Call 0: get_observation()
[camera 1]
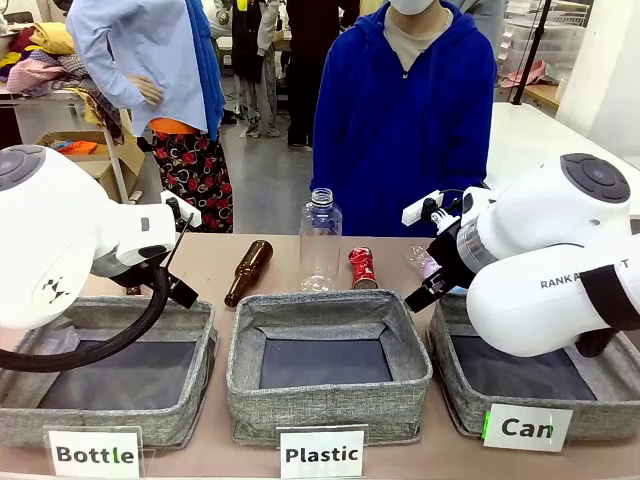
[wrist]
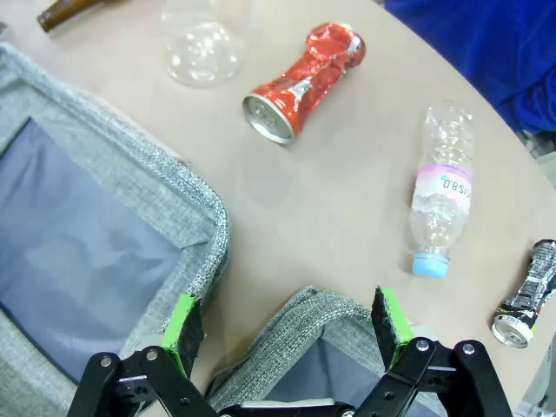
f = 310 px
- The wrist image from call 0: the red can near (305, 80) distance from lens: 9.6in.
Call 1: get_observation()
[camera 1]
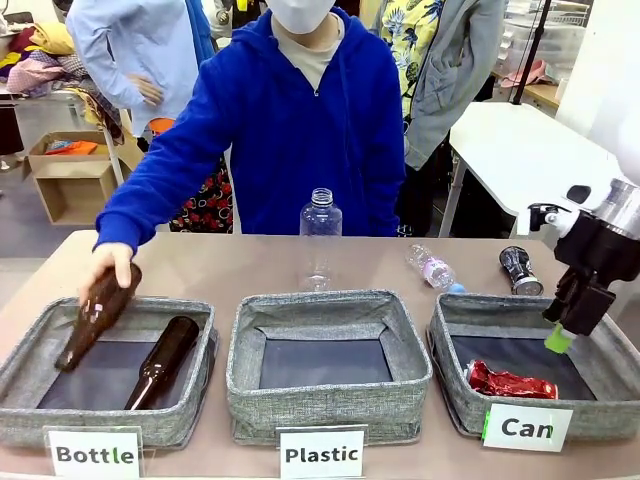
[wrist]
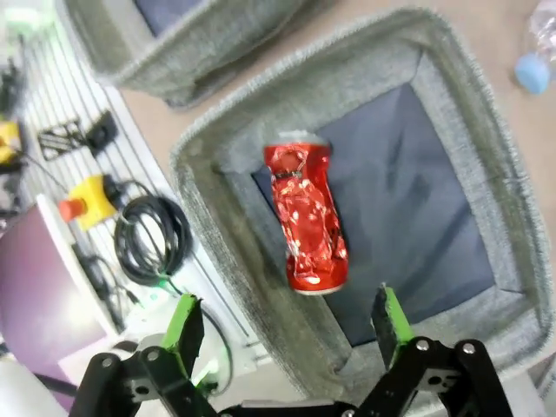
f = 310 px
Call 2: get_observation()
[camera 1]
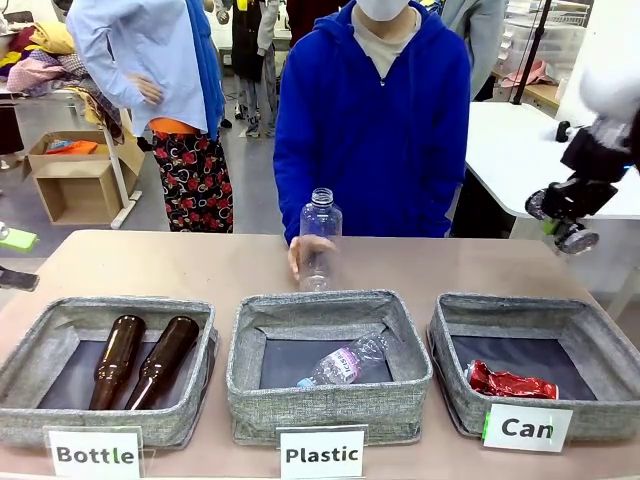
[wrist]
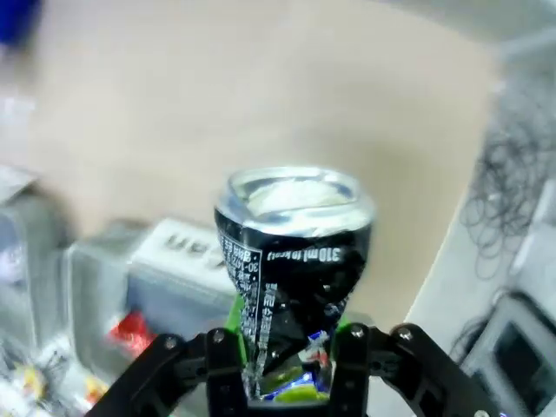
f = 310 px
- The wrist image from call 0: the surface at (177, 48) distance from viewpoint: 10.8in.
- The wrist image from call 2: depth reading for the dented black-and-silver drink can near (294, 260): 3.8in.
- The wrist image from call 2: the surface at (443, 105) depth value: 10.9in.
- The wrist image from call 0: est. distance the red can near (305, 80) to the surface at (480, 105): 10.0in.
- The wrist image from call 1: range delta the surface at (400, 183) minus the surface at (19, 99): -11.9in.
